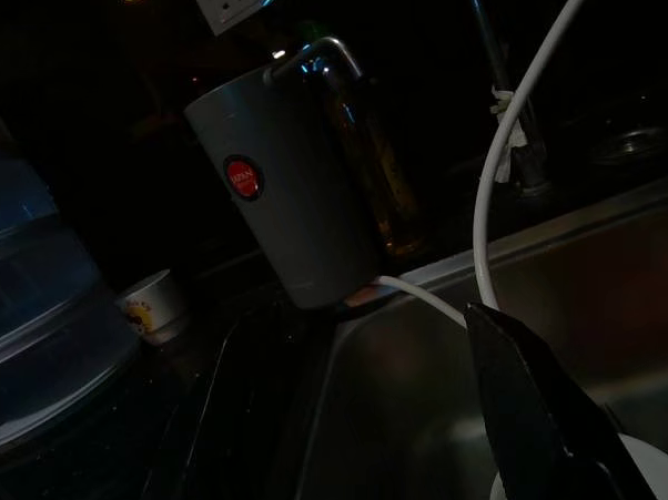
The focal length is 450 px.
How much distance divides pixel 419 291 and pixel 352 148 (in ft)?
0.542

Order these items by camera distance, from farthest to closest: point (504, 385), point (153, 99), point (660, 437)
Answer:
point (153, 99), point (660, 437), point (504, 385)

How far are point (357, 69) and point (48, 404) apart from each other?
0.509m

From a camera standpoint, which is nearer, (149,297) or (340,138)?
(340,138)

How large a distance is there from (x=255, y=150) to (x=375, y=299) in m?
0.201

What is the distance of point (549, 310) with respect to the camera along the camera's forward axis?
1.472ft

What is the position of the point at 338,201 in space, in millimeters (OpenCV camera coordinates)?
(5, -50, 458)

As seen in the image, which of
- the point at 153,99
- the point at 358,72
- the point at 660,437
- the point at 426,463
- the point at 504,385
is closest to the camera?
the point at 504,385

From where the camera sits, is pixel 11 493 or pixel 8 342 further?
pixel 8 342

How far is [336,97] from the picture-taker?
45.5 cm

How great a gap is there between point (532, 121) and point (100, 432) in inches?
20.61

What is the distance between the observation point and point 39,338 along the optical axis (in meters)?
0.503

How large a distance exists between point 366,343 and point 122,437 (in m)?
0.246

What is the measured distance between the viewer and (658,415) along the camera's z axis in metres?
0.417

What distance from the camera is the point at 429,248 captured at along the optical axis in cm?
50.0

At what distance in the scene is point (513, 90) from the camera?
0.453 metres

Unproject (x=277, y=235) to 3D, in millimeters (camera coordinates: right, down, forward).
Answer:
(-57, -15, 454)

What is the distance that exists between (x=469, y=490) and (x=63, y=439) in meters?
0.417

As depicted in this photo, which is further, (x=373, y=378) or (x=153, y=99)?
(x=153, y=99)

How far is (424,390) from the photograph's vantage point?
1.567 ft

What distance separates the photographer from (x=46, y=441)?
483 mm

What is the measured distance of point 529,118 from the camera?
433mm

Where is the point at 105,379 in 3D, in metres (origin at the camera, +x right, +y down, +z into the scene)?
(-0.276, 0.157, 0.543)
